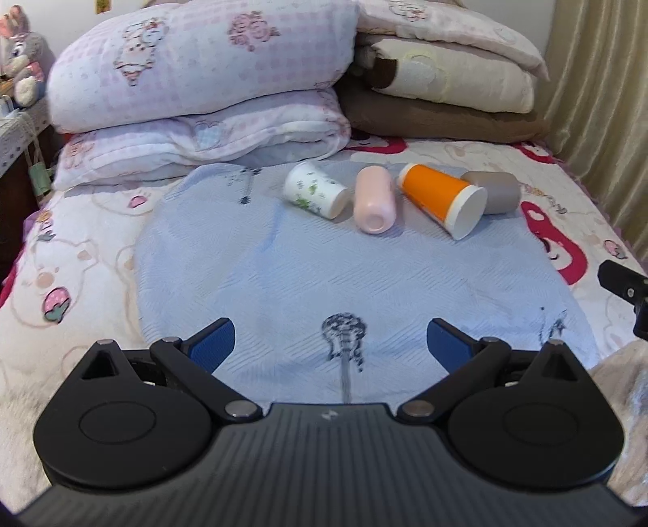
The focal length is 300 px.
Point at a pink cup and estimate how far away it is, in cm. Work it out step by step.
Location: (373, 199)
Edges: (353, 200), (395, 200)
Size in pixels = 395 - 353 = 42 px
Actual size ≈ 6.1 cm
Depth = focal length * actual size / size in pixels = 300 * 6.1 / 42 = 43.6 cm
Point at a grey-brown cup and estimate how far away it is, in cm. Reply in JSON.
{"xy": [495, 197], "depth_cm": 44.2}
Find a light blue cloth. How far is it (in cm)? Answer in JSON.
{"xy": [324, 276], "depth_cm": 38.4}
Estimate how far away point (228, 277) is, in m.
0.37
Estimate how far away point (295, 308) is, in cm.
34.8
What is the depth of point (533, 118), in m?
0.68
